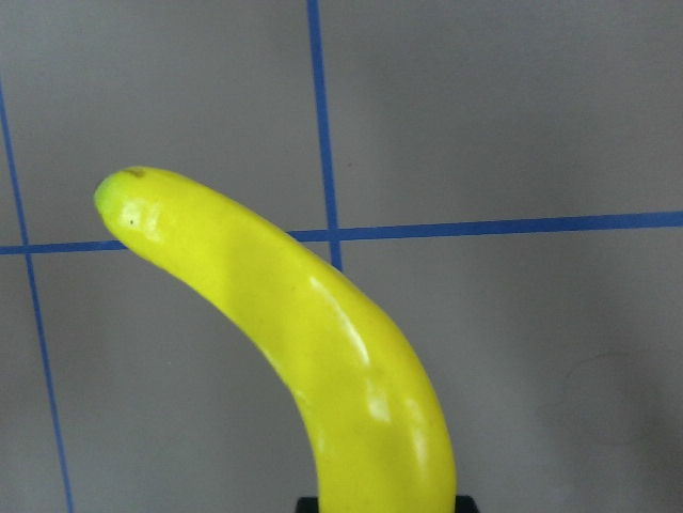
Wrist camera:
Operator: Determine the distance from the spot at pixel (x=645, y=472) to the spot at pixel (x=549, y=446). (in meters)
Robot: 0.066 m.
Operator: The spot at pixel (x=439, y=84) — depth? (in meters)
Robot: 0.367 m.
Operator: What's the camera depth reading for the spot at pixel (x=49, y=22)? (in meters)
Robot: 0.513 m.
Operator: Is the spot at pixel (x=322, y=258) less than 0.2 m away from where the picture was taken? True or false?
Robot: False.
